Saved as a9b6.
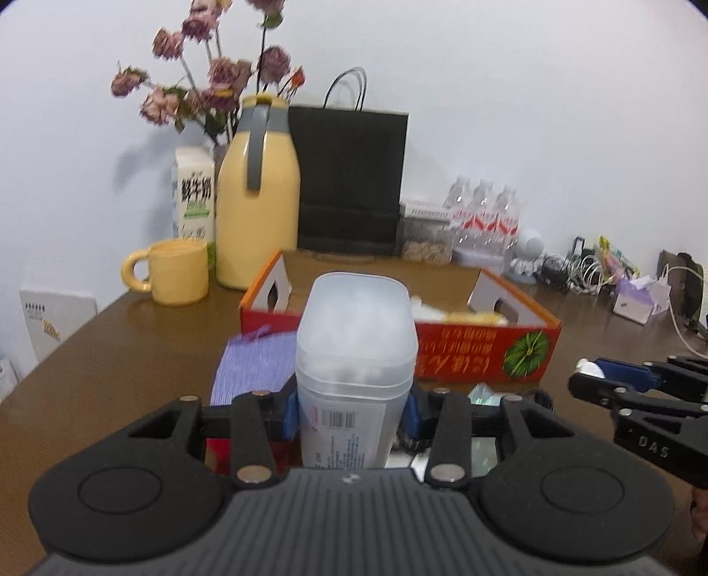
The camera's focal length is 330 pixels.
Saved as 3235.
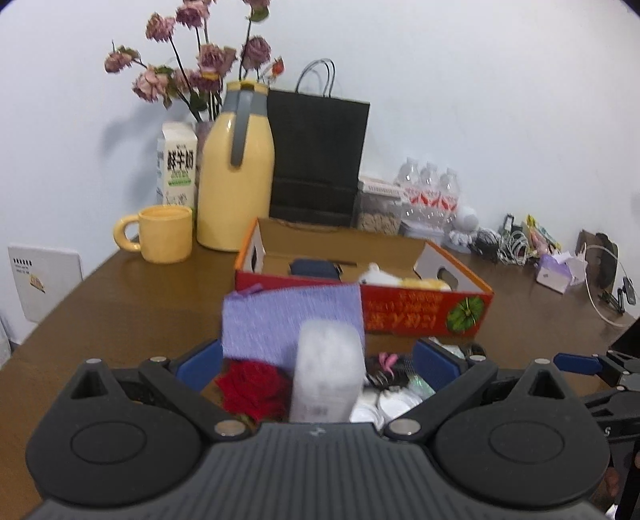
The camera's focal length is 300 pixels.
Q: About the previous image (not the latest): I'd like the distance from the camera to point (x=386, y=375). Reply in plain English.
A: Somewhere near 106 millimetres.
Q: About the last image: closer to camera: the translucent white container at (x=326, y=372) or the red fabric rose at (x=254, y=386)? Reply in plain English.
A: Looks like the translucent white container.
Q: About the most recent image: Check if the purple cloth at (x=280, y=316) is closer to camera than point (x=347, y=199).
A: yes
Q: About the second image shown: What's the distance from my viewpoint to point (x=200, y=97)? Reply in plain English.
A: Estimated at 528 millimetres.
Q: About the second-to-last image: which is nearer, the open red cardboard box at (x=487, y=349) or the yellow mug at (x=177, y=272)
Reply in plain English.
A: The open red cardboard box is nearer.
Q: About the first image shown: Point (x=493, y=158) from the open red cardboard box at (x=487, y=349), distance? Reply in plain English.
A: Around 596 millimetres, point to point.
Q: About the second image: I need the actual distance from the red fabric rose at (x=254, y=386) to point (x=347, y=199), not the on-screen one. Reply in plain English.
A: Best guess: 520 millimetres.
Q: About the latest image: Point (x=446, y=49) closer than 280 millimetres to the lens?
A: no
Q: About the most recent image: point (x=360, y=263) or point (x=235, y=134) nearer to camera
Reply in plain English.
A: Looks like point (x=235, y=134).
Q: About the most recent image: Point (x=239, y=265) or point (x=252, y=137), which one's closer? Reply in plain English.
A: Point (x=239, y=265) sits closer.
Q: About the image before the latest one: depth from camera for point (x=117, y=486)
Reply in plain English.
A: About 45 millimetres.
